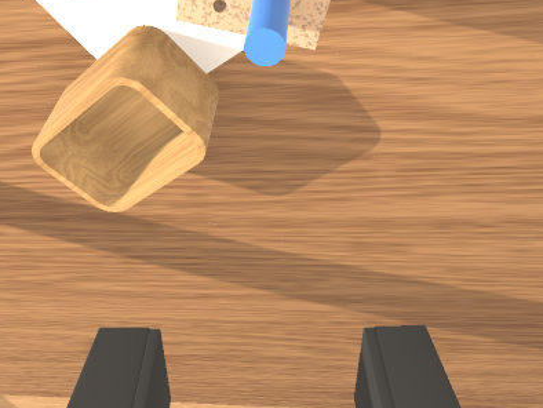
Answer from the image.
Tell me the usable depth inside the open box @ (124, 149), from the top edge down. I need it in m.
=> 0.055
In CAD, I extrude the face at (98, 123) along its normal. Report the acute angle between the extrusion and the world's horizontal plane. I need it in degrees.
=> 89
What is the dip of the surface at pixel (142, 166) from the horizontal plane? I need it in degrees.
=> 90
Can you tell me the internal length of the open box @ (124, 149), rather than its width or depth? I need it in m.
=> 0.094
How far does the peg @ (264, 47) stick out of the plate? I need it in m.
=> 0.040
